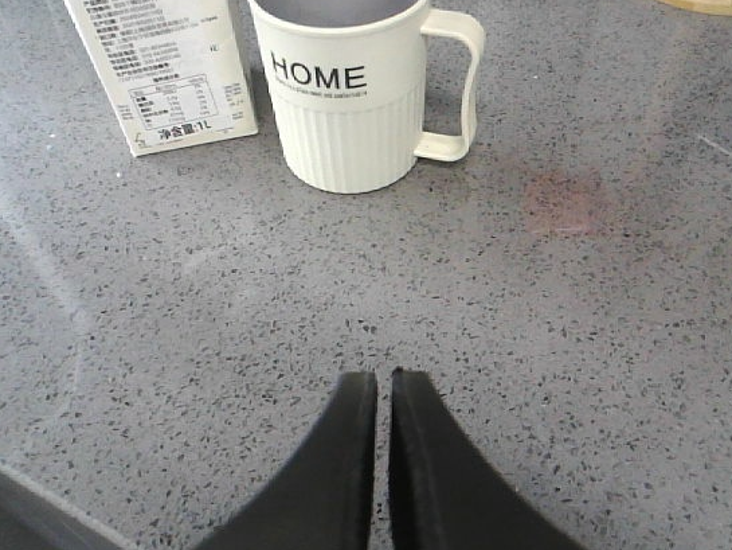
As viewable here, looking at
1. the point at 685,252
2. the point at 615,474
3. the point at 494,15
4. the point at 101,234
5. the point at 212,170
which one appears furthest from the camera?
the point at 494,15

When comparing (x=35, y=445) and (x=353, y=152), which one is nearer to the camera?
(x=35, y=445)

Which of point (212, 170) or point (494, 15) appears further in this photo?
point (494, 15)

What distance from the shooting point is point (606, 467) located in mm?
247

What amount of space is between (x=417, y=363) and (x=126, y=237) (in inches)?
6.28

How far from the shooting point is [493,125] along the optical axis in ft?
1.239

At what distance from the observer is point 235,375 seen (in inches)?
11.01

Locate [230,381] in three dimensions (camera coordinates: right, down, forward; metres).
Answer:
(-0.056, 0.044, 0.278)

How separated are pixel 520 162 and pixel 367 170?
0.286 feet

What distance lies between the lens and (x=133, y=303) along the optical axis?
30.6 cm

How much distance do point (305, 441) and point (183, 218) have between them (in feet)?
0.880

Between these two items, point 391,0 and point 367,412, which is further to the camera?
point 391,0

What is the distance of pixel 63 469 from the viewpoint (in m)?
0.258

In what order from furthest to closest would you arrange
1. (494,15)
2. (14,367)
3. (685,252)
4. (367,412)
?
(494,15)
(685,252)
(14,367)
(367,412)

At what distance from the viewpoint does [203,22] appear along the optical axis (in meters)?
0.316

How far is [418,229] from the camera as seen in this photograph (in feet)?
1.079

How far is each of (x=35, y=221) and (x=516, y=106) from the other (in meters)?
0.270

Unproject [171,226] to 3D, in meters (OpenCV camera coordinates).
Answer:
(-0.098, -0.024, 0.335)

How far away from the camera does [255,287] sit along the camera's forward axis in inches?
12.18

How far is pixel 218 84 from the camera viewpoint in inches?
13.56

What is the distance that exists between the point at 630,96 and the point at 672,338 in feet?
0.567

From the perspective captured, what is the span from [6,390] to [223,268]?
0.336 ft

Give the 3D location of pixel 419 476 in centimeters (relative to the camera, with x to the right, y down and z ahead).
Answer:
(0.7, 2.5, 8.3)
